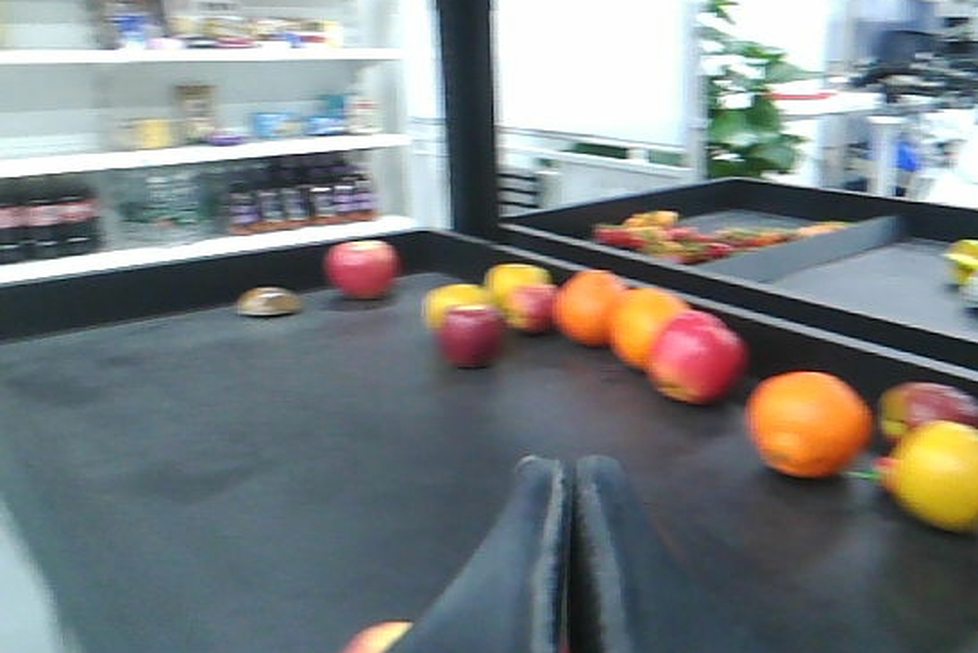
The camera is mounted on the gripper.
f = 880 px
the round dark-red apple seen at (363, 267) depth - 1.28 metres
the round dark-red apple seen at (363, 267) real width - 0.11 metres
